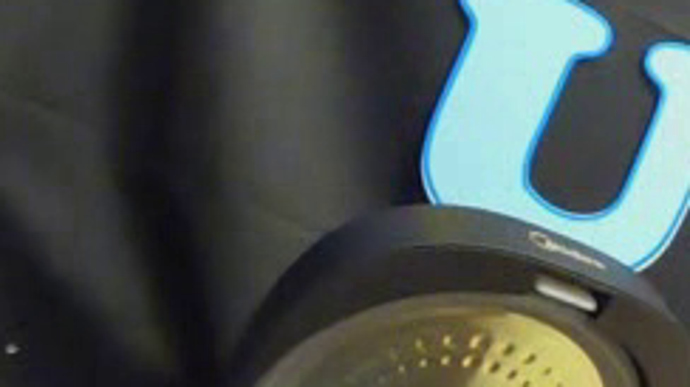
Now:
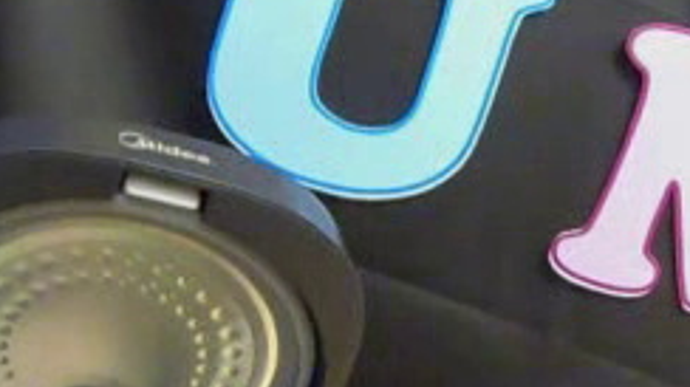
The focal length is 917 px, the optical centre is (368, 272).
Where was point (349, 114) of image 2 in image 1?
[559, 199]
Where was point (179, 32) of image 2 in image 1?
[398, 102]
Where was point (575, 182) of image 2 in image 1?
out of view
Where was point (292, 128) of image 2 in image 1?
[505, 205]
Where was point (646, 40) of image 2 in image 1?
out of view
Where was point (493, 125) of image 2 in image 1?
out of view
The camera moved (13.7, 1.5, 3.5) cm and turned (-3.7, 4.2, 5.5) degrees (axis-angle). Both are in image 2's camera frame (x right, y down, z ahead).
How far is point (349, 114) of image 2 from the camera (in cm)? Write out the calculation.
Same point in image 1: (559, 199)
Lens distortion: too large to triangulate
Depth ≈ 88.9 cm
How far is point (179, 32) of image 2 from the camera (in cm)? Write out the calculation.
Same point in image 1: (398, 102)
Lens distortion: too large to triangulate
Depth ≈ 89.4 cm
